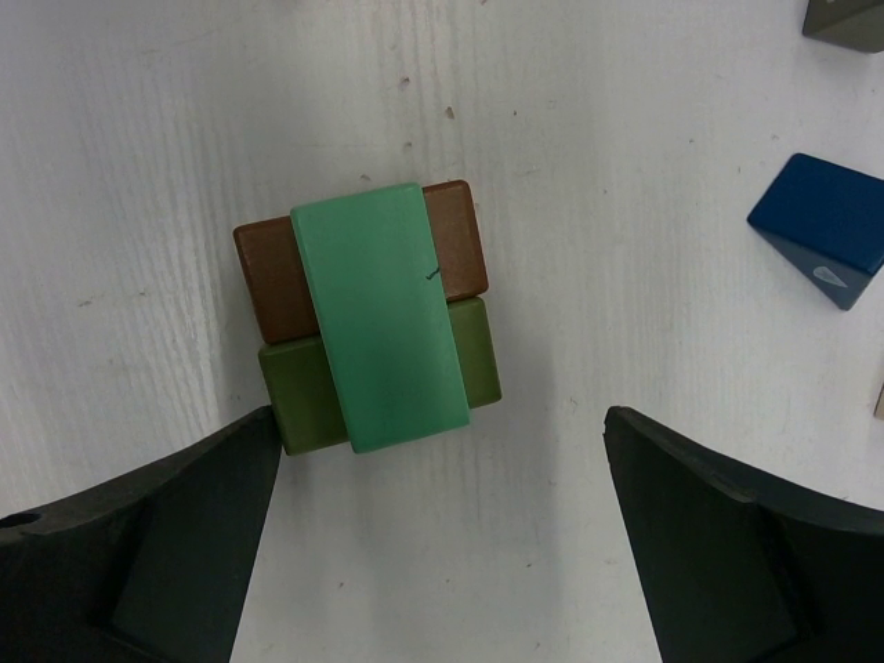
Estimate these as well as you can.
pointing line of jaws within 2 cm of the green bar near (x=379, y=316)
No.
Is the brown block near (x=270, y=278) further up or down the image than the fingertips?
Up.
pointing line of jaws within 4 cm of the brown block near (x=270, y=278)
No.
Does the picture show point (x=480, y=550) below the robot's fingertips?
Yes.
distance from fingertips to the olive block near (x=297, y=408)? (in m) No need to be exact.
0.04 m.
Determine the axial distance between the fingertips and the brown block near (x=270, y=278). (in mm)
14 mm.
